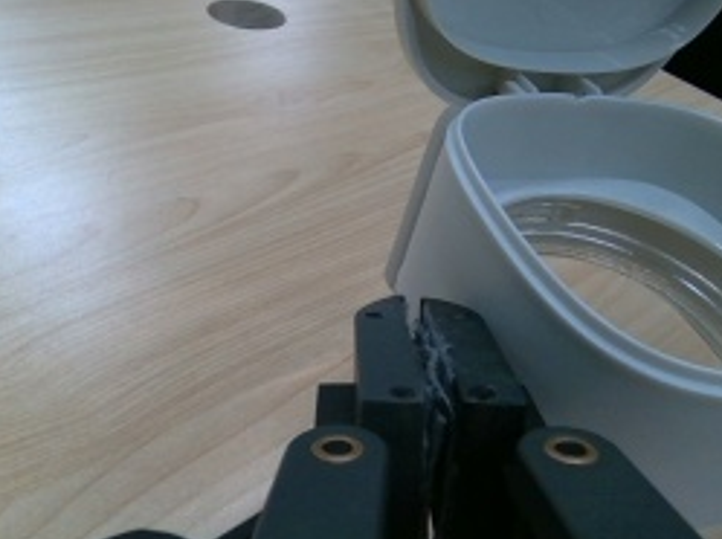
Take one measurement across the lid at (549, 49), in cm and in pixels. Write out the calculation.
Actual size: about 5.8 cm
Edge pixels: (404, 49), (679, 49)
Size in pixels = 679 - 404 = 275 px
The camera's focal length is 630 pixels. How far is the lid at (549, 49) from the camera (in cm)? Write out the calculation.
Distance from the camera = focal length * actual size / size in pixels = 630 * 5.8 / 275 = 13.3 cm
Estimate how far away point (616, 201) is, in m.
0.126
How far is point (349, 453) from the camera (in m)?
0.070
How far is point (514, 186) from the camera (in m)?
0.123
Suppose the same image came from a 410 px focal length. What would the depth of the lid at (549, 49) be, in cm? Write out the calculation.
Distance from the camera = focal length * actual size / size in pixels = 410 * 5.8 / 275 = 8.6 cm
